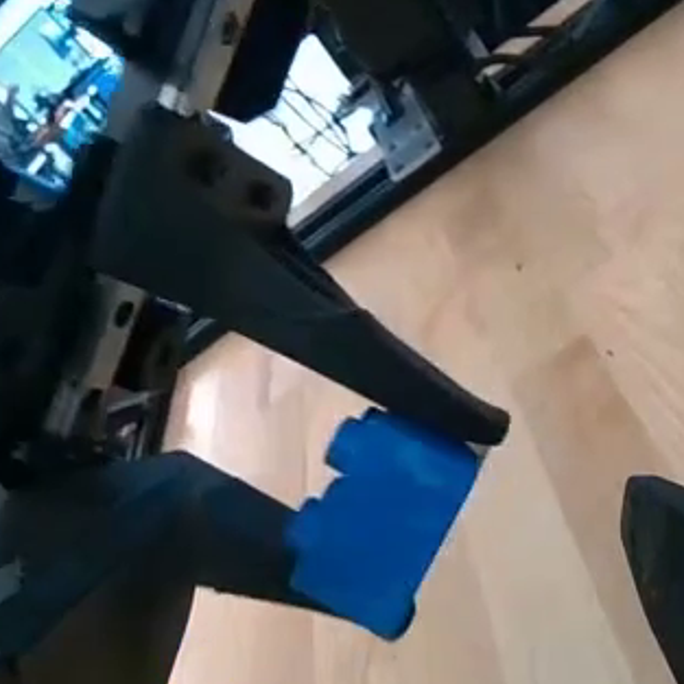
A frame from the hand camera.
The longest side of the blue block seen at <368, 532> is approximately 0.03 m.
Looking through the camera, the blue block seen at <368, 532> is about 0.11 m away.
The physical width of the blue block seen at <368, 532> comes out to 0.02 m.
